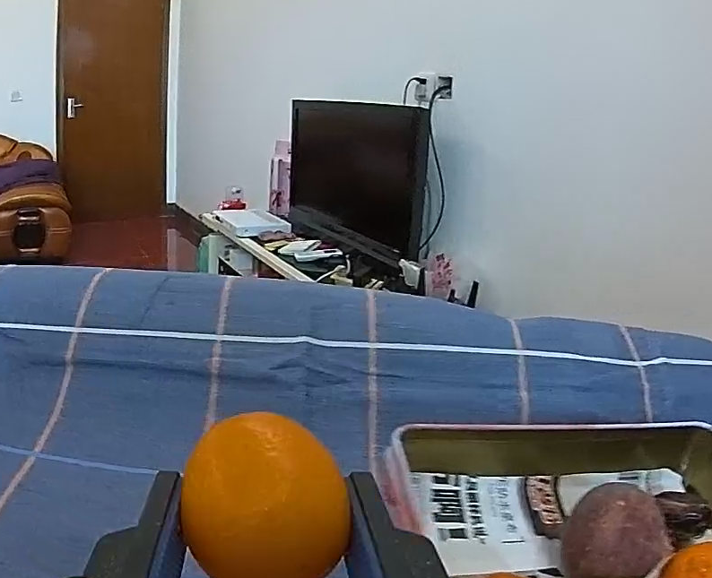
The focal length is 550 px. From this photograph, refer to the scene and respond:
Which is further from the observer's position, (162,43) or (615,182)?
(162,43)

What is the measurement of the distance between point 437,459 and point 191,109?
12.766 feet

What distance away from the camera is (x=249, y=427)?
10.6 cm

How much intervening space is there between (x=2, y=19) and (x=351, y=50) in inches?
116.08

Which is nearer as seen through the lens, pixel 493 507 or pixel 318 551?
pixel 318 551

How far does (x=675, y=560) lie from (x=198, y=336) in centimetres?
27.3

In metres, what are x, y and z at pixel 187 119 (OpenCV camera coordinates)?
(-1.193, -1.274, 3.803)

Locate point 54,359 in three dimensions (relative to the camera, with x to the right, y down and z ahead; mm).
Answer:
(-179, 40, 292)

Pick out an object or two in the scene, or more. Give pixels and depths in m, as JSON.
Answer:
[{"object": "purple fruit", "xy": [612, 524], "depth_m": 0.188}]

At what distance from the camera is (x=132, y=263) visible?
305.9 cm

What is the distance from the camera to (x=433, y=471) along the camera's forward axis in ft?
0.824

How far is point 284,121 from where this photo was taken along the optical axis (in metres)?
2.497

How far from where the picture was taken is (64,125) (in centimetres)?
358.6

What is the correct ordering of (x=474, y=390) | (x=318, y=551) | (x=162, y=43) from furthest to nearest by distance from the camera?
(x=162, y=43) → (x=474, y=390) → (x=318, y=551)

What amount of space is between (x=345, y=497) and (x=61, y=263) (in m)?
3.285

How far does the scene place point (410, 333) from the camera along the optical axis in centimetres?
32.2

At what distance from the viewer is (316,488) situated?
0.097 m

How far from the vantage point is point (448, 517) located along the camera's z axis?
0.238 meters
